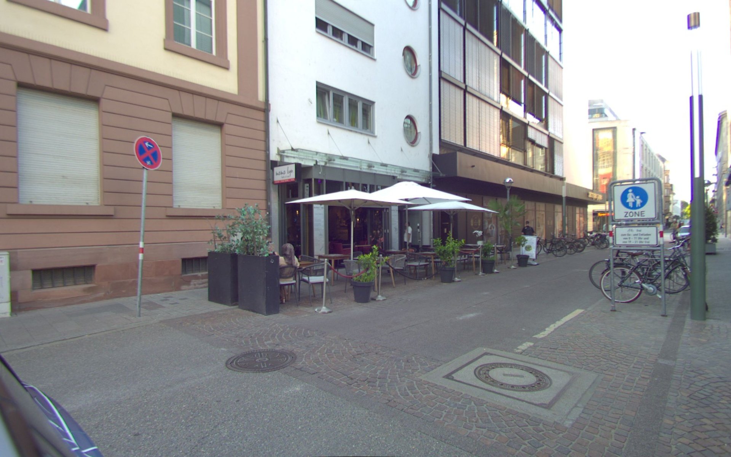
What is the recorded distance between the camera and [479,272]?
521 inches

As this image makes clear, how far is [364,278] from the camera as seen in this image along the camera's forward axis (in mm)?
7767

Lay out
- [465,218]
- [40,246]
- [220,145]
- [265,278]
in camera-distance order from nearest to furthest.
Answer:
1. [265,278]
2. [40,246]
3. [220,145]
4. [465,218]

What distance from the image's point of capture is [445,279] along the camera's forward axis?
33.7ft

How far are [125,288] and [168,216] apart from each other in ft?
5.78

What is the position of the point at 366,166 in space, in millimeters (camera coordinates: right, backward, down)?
(258, -13919, -2141)

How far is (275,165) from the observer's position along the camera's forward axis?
10866mm

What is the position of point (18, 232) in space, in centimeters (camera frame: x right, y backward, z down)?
(-618, -688, 9)

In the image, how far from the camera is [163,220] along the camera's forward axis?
28.5ft

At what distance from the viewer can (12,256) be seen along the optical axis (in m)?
6.76

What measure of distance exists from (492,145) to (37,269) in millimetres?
20628

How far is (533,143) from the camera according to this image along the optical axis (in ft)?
89.1

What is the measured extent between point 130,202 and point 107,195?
0.45 meters

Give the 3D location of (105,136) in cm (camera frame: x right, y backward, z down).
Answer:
(-526, -785, -183)

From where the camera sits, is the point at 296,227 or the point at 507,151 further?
the point at 507,151

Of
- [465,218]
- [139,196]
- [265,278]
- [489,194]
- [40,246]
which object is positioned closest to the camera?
[265,278]

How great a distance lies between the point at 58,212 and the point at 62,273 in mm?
1166

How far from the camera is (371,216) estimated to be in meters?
15.4

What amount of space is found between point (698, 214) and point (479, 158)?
15.9m

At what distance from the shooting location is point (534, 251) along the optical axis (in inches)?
606

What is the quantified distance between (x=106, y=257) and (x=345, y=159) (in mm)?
6830

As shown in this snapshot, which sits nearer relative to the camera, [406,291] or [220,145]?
[406,291]
